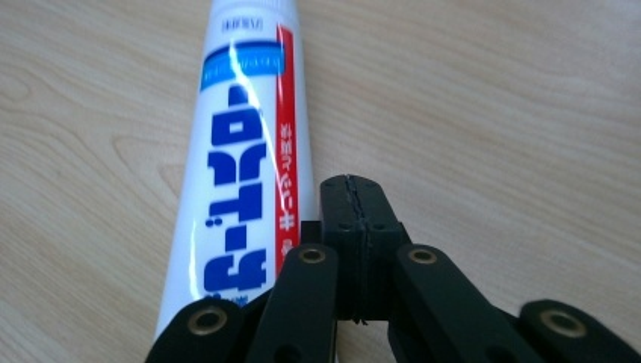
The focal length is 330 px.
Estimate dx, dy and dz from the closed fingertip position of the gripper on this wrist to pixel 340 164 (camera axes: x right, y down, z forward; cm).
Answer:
(0.0, -1.4, 2.7)

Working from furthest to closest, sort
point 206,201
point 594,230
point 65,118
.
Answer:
point 65,118 → point 594,230 → point 206,201

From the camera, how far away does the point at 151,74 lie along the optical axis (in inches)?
6.25

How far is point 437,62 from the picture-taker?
15.8 cm

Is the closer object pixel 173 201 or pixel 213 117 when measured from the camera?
pixel 213 117

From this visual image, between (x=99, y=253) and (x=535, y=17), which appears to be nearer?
(x=99, y=253)

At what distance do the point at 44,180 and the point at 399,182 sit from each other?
15.1 centimetres

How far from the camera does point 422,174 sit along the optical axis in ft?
0.45

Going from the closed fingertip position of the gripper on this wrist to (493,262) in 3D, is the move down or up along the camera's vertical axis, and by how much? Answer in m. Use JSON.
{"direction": "down", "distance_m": 0.024}

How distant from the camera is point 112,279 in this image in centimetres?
12.4

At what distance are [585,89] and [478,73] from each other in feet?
0.16

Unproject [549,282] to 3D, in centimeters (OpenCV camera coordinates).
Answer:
(8.5, 3.7, 12.1)

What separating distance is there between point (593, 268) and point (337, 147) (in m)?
0.11

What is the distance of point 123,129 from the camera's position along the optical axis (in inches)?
5.82

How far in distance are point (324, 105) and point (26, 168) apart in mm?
133

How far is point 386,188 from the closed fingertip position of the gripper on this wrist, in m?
0.03

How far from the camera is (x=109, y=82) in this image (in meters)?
0.16

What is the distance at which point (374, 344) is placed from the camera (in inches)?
4.31

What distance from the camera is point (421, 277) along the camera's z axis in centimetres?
6.4

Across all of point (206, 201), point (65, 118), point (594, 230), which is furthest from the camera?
point (65, 118)

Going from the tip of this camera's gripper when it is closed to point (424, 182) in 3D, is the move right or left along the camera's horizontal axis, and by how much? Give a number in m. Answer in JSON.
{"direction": "right", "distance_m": 0.034}

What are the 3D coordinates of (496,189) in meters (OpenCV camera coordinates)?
(0.072, 0.004, 0.134)

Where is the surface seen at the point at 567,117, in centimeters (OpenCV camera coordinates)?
(11.1, -2.9, 14.6)

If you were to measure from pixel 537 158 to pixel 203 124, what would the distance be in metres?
0.14

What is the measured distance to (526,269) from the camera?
12.2cm

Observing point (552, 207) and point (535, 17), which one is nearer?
point (552, 207)
